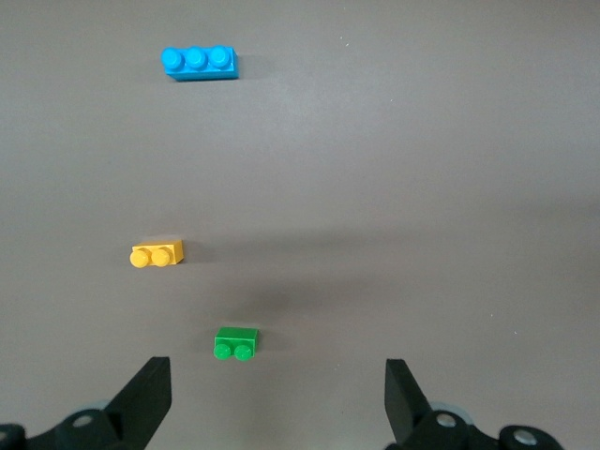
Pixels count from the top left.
**Question:** Were the photo printed and hung upside down on a wall, which of the block at column 194, row 63 or the green two-stud brick at column 232, row 341 would be seen nearer the ceiling? Answer in JSON.
**Answer:** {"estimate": "the green two-stud brick"}

**Question:** If the gripper ignored the item closer to the image's top edge, which of the block at column 194, row 63 or the green two-stud brick at column 232, row 341 would it pick? Answer in JSON.
**Answer:** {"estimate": "the green two-stud brick"}

